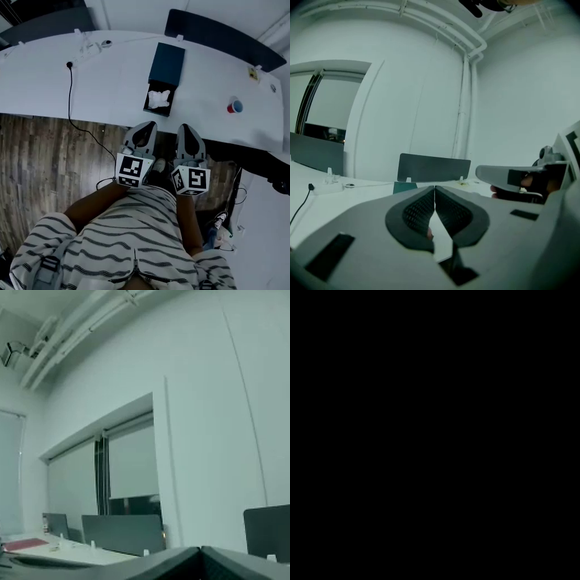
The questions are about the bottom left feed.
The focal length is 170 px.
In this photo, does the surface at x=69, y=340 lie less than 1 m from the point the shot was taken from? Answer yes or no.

no

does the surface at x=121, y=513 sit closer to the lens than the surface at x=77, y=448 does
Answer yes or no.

yes

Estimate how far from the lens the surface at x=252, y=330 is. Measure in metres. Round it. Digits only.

0.8

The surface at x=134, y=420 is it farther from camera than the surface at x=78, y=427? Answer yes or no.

no

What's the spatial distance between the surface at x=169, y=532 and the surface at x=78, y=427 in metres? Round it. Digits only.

1.3

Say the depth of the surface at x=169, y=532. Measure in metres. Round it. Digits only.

0.8

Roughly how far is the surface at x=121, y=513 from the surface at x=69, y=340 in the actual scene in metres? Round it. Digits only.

1.9

